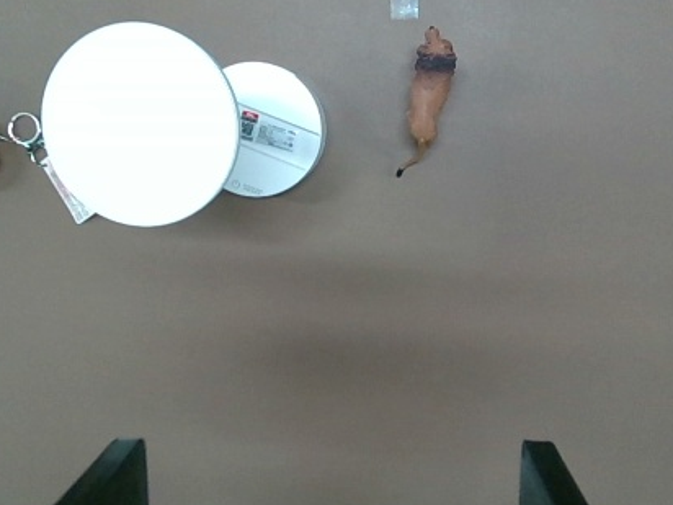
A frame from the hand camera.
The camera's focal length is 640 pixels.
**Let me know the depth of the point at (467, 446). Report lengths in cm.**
approx. 62.6cm

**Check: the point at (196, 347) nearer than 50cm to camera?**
no

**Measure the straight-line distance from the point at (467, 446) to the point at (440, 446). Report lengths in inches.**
approx. 1.1in

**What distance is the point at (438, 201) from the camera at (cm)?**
approx. 58.1cm

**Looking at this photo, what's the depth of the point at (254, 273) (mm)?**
approx. 611mm

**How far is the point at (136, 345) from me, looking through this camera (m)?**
approx. 0.636m

